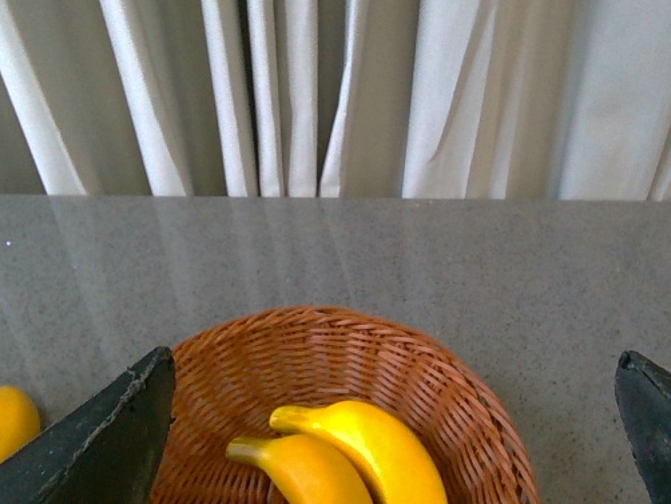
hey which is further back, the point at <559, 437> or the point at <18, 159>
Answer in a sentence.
Between the point at <559, 437> and the point at <18, 159>, the more distant from the lens is the point at <18, 159>.
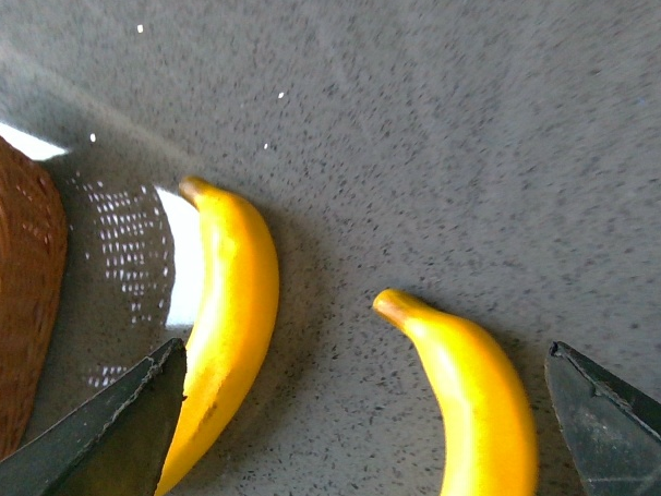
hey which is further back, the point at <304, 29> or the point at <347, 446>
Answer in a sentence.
Between the point at <304, 29> and the point at <347, 446>, the more distant from the lens is the point at <304, 29>.
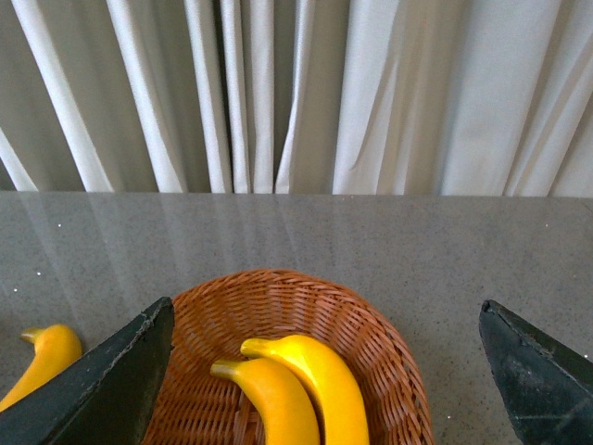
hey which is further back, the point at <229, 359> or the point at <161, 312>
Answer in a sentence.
Between the point at <229, 359> and the point at <161, 312>, the more distant from the lens is the point at <229, 359>.
